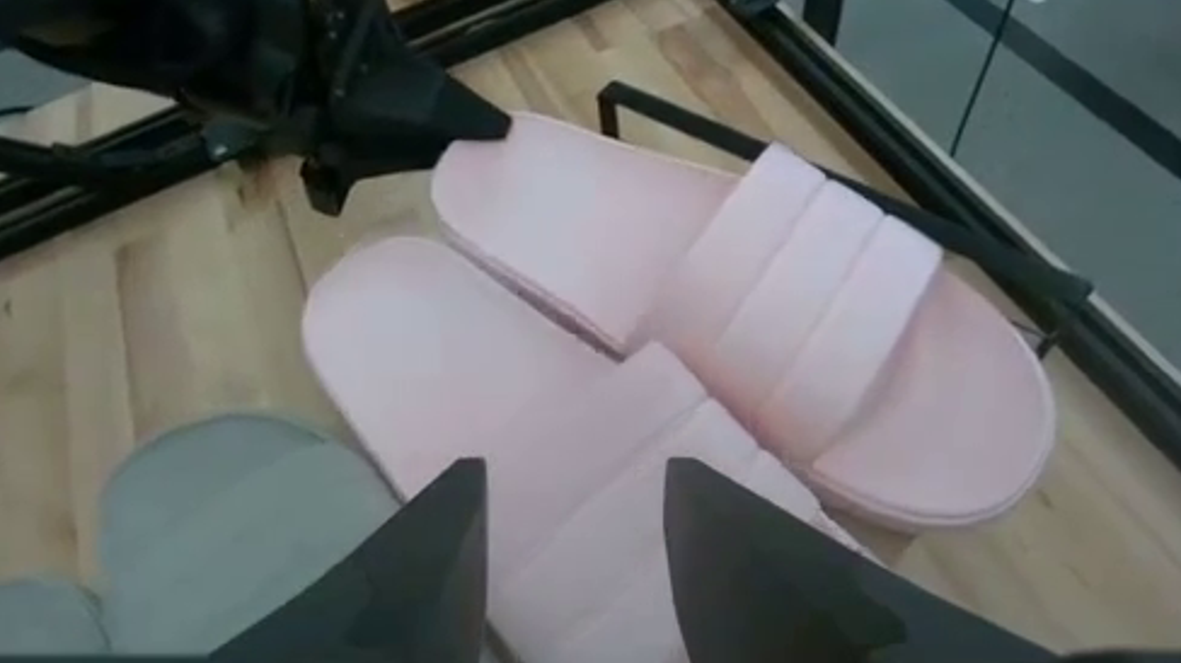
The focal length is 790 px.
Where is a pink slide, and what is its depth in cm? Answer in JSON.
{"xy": [751, 269], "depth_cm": 24.9}
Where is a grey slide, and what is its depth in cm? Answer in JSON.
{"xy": [245, 502], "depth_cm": 27.1}
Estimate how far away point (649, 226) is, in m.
0.311
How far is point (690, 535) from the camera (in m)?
0.093
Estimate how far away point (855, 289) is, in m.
0.248
